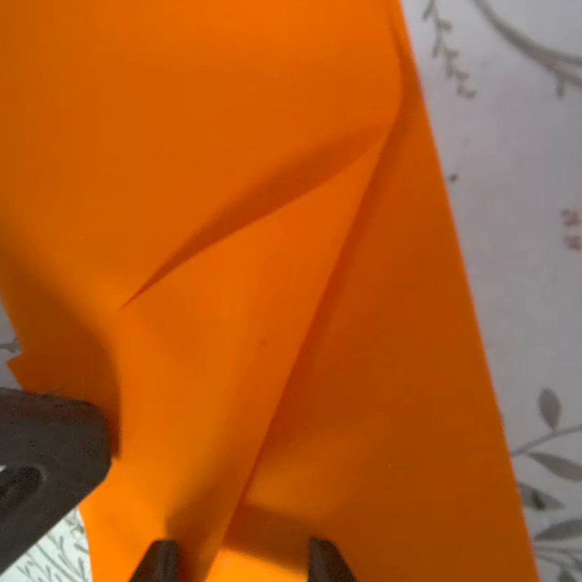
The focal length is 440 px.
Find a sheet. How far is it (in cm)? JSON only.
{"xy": [163, 109], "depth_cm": 8.6}
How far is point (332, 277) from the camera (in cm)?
8.3
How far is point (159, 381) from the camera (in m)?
0.098
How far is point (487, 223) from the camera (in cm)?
7.4
